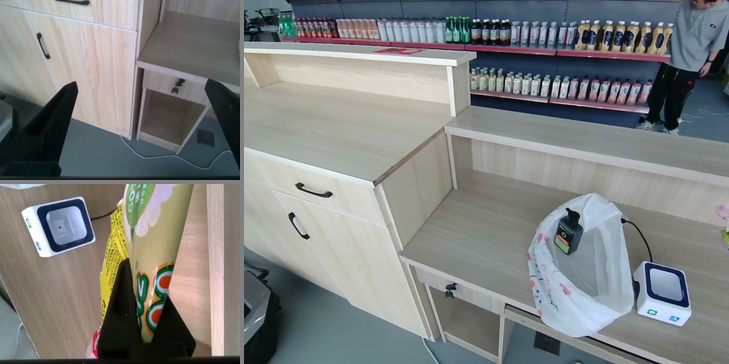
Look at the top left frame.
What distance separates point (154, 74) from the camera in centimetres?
59.6

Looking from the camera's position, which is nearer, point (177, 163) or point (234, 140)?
point (234, 140)

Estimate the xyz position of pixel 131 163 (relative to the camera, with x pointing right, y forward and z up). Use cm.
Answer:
(7.2, 97.4, -44.5)

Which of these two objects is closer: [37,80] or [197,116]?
[197,116]

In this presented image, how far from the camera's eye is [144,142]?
1.051m

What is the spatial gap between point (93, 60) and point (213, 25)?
1.822 feet

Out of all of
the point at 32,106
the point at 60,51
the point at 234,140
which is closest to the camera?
the point at 234,140

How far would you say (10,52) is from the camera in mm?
823

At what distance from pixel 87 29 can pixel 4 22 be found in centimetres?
38.8

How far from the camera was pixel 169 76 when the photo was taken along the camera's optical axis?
1.887ft

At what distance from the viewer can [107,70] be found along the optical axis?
659 mm

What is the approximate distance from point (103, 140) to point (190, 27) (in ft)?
2.674

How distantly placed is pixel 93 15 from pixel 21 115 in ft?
3.235

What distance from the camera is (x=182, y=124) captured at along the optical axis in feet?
3.296

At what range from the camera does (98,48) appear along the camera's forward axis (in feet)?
1.964

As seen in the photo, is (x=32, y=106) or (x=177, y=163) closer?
(x=177, y=163)

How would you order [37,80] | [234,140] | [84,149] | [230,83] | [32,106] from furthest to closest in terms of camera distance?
[32,106], [84,149], [37,80], [230,83], [234,140]

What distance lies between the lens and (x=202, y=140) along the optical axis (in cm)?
104.2

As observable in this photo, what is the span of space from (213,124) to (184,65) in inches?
29.70

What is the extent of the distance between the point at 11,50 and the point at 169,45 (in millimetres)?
736

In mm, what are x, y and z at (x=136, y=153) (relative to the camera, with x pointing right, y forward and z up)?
(103, 1008, -398)

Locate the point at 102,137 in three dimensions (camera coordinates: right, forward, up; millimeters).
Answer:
(-115, 1076, -319)

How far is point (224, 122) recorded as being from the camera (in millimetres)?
102
